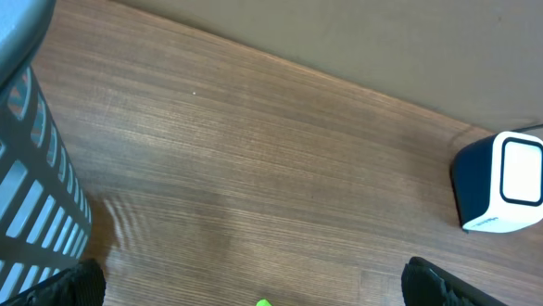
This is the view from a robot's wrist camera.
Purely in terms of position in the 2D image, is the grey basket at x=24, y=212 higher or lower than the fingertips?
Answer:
Higher.
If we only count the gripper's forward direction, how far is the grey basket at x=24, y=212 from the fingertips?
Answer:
About 5.6 cm.
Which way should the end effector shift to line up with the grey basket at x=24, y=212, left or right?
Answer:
Left.
